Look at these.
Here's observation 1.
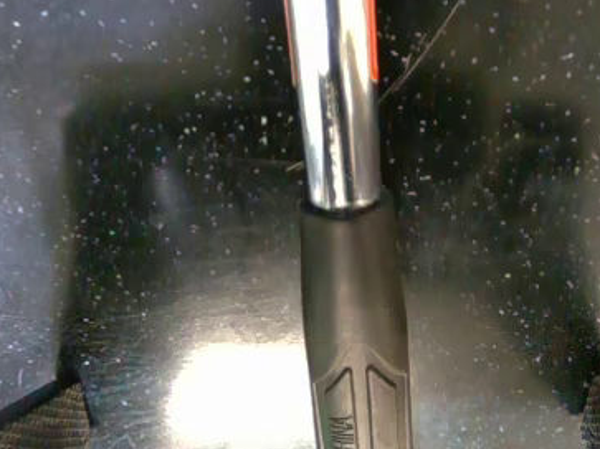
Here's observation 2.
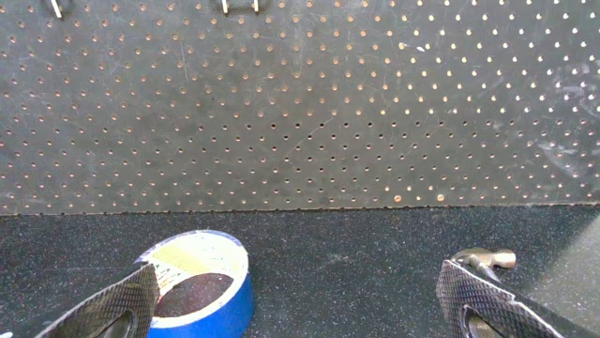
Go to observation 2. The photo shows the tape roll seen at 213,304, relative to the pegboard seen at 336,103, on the left.
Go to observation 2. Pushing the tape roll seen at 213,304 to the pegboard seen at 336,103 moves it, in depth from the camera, farther
